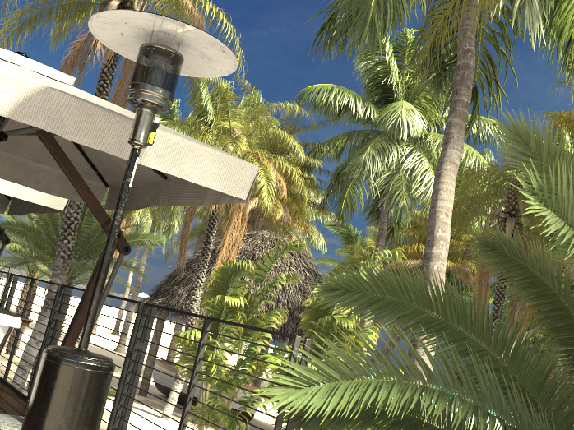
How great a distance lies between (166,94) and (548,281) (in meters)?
3.21

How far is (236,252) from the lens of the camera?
21.0 metres

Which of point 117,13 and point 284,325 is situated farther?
point 284,325

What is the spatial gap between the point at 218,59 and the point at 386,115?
23028mm

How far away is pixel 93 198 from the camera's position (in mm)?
4791

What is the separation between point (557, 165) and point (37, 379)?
3098 millimetres

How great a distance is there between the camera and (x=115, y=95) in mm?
17201

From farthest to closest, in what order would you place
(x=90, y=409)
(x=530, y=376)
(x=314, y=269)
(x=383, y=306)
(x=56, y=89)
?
(x=314, y=269)
(x=383, y=306)
(x=530, y=376)
(x=56, y=89)
(x=90, y=409)

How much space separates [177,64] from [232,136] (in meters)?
18.4

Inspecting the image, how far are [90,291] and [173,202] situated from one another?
0.81m

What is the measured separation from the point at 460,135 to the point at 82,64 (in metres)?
11.5

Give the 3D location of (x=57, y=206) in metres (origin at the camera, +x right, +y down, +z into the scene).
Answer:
(-2.17, -0.08, 6.84)

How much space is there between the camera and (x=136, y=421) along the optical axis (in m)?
18.1

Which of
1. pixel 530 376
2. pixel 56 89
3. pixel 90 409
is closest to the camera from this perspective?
pixel 90 409

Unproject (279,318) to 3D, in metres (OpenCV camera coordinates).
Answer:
(-0.17, 2.20, 15.59)

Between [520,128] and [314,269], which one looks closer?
[520,128]

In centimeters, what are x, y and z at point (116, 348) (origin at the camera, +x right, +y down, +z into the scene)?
(-1026, 800, 4376)

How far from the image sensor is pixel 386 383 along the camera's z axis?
10.8ft

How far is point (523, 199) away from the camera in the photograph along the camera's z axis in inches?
777

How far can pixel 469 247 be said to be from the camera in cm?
573

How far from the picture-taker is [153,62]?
10.5ft

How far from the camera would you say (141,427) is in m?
17.7

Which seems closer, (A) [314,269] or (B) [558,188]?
(B) [558,188]
